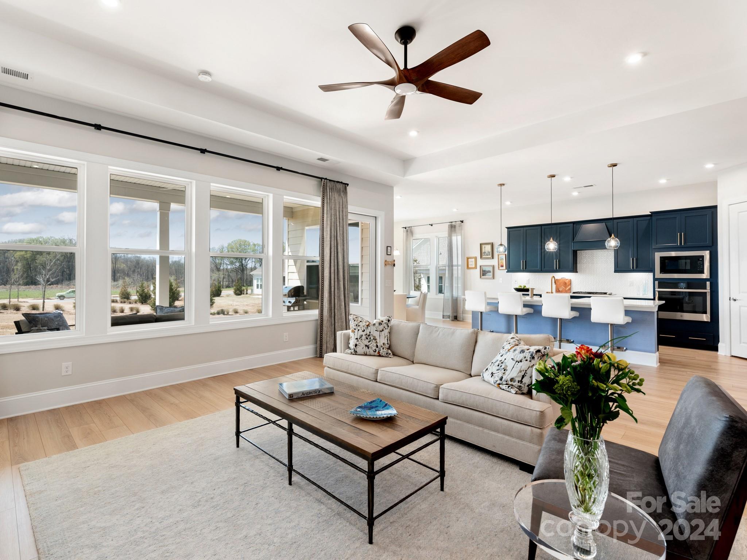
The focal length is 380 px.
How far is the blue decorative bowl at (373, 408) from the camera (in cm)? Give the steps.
Edges: (348, 412), (397, 413)
Real size ~ 28.4 cm
Size in the image = sqrt((397 - 348)**2 + (413 - 412)**2) = 49 px
Distance from the camera = focal length * real size / size in the image = 380 * 28.4 / 49 = 220.2 cm
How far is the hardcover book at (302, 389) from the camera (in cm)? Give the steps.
Edges: (280, 392), (332, 384)
Real size ~ 35.8 cm
Size in the image = sqrt((332 - 280)**2 + (392 - 384)**2) = 53 px
Distance from the camera = focal length * real size / size in the image = 380 * 35.8 / 53 = 256.7 cm
